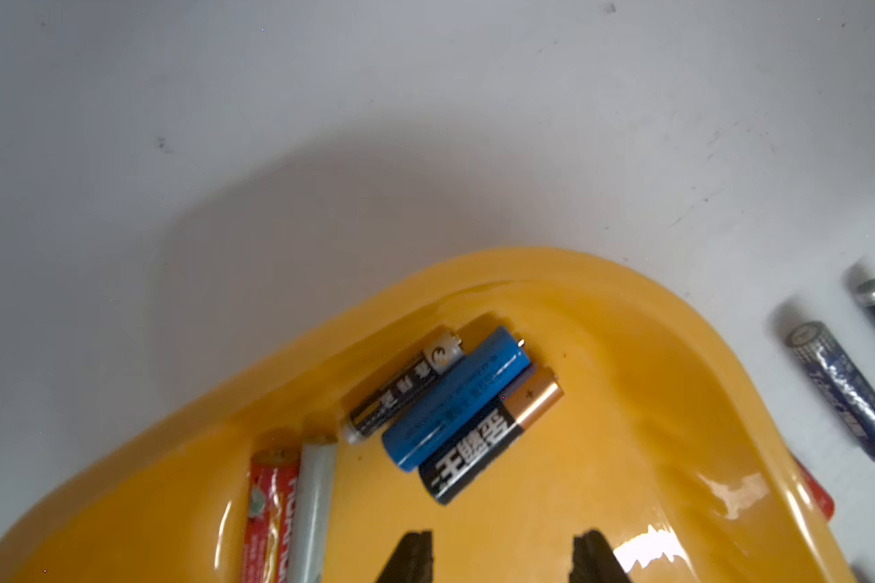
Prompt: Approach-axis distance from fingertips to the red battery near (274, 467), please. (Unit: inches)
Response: I'd say 1.4in.

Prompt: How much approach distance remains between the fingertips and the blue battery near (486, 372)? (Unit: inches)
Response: 1.9in in the pointing direction.

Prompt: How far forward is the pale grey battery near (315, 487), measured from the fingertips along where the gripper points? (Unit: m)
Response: 0.035m.

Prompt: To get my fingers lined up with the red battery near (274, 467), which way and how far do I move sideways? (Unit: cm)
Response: About 6.8cm left.

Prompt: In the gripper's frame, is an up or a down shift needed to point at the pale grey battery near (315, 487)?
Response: Go down.

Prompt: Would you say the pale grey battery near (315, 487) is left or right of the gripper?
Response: Hmm, left.

